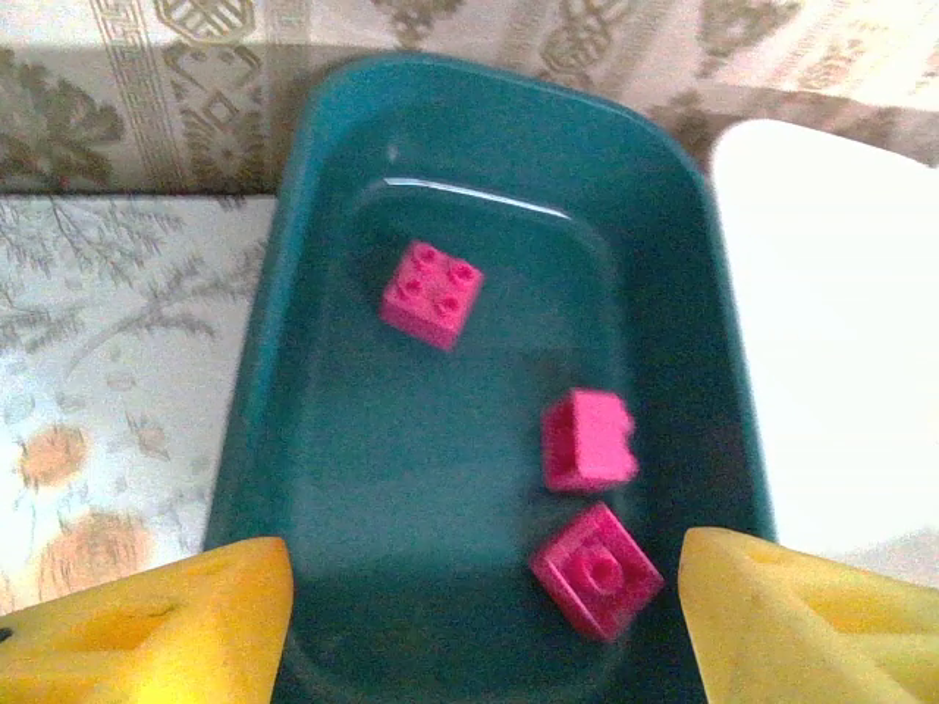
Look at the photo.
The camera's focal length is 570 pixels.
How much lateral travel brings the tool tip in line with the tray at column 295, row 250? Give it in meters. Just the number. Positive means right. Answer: -0.061
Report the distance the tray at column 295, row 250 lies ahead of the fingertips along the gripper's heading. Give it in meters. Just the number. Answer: 0.115
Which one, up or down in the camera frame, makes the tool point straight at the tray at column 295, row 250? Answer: up
